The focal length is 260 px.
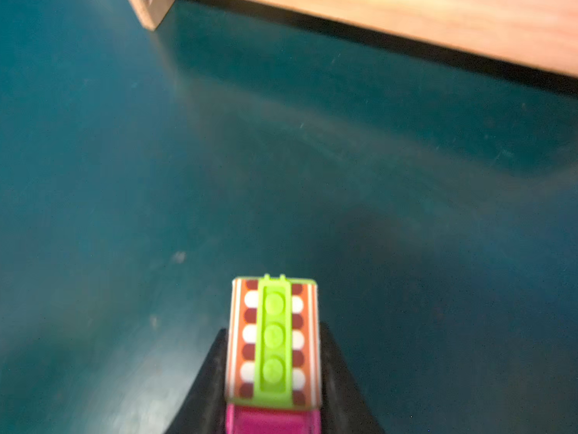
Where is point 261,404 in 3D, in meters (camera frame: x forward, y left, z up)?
(0.066, 0.007, -0.042)

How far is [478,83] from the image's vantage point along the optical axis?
0.719ft

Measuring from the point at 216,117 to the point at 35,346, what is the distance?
19.2cm

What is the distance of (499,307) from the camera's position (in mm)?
178

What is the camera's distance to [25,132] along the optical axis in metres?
0.19

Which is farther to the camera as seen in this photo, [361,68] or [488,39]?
[361,68]

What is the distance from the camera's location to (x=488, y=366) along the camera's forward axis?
0.17 meters

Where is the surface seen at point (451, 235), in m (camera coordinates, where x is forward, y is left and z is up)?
(0.187, -0.107, -0.010)

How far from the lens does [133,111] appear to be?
0.663ft

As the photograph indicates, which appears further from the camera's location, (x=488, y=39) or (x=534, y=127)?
(x=534, y=127)

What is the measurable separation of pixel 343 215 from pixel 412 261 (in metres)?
0.05

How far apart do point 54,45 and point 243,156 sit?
225mm

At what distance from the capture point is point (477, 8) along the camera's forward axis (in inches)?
5.98

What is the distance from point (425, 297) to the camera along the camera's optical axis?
0.18 metres

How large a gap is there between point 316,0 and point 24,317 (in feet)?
0.91

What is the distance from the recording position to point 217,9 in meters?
0.23

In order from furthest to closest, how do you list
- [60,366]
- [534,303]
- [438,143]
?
[438,143] → [534,303] → [60,366]

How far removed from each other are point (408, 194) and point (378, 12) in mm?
114

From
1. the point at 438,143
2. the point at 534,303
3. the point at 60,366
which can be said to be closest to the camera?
the point at 60,366

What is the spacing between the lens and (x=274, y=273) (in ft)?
0.58

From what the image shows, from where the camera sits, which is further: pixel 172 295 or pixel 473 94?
pixel 473 94

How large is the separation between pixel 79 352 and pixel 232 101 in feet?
0.65

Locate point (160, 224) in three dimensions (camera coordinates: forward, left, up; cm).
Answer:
(18.0, 9.4, -0.5)
